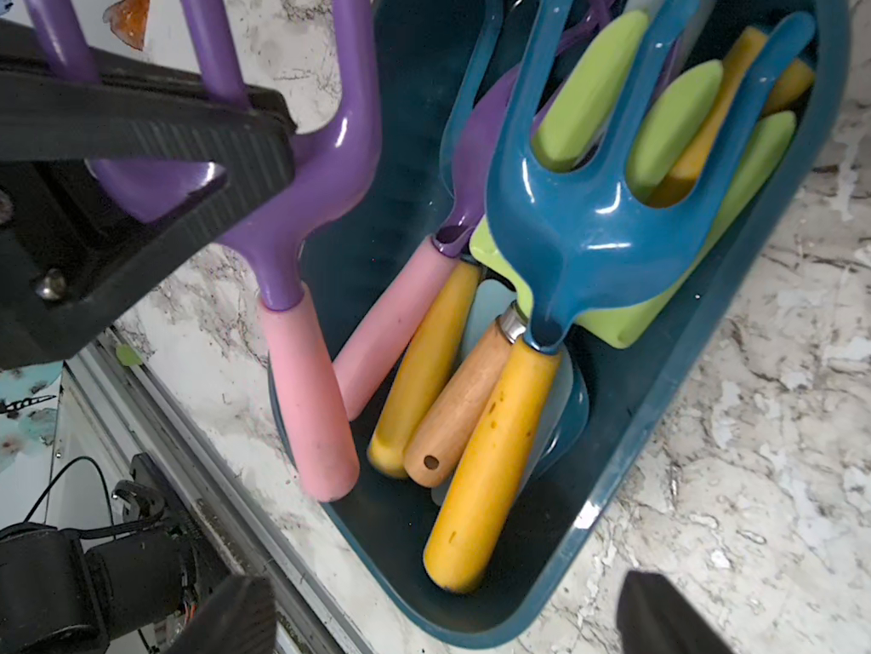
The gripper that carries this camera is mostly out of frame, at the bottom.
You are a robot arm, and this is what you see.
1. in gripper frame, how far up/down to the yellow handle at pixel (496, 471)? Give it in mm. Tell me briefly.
You'd move 59 mm down.
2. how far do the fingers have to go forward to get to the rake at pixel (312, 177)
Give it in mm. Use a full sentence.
The rake at pixel (312, 177) lies ahead of the gripper tips, along the gripper axis, by 60 mm.
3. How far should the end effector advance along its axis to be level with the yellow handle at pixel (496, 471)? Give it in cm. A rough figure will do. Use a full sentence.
To be level with the yellow handle at pixel (496, 471), the gripper must still advance 9 cm.
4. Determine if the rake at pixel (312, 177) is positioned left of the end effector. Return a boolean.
true
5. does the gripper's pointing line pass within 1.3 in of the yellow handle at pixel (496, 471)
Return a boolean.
false
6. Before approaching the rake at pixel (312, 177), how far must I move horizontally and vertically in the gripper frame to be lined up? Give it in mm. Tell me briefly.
You'd move 31 mm left and 52 mm up.
